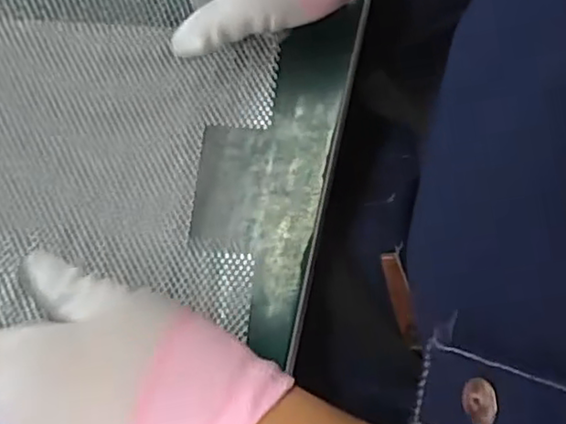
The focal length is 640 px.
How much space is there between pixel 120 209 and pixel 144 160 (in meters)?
0.03

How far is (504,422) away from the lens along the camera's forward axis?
0.597ft

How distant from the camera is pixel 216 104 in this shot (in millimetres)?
392

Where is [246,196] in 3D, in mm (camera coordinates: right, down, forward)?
(-19, -11, 390)

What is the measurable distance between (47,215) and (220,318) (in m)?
0.11

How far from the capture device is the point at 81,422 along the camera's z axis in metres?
0.28

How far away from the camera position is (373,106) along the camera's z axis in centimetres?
42.2

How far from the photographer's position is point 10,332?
280 mm

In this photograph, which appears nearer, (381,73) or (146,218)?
(146,218)

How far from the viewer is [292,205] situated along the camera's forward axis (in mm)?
382

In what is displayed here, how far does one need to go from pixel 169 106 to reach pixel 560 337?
279 mm

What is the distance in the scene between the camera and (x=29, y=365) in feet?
0.90

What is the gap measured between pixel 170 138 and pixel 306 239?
3.97 inches

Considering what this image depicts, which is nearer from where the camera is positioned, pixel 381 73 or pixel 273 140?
pixel 273 140

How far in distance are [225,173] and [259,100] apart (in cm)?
4.8

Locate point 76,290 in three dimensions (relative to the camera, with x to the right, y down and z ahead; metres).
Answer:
(-0.087, 0.032, 0.304)

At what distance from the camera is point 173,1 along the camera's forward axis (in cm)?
36.9

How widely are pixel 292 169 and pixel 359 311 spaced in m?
0.12

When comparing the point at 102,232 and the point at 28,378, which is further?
the point at 102,232

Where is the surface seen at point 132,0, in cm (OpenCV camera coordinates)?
(-8.1, -11.9, 36.8)

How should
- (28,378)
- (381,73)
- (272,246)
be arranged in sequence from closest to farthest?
(28,378), (272,246), (381,73)

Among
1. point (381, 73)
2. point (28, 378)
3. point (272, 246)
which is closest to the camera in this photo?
point (28, 378)

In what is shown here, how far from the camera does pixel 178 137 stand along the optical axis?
0.39 metres
